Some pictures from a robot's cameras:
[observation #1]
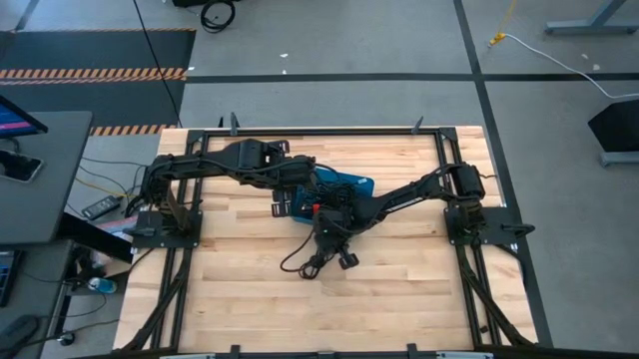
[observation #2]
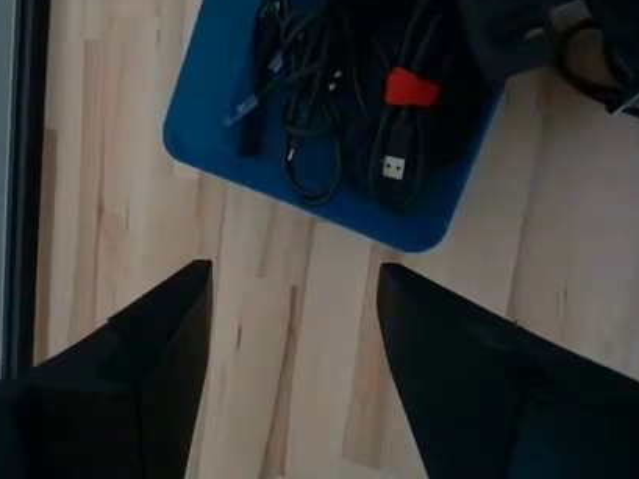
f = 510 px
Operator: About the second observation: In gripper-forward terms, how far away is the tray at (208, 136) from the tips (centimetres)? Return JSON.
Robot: {"answer_cm": 25.4}
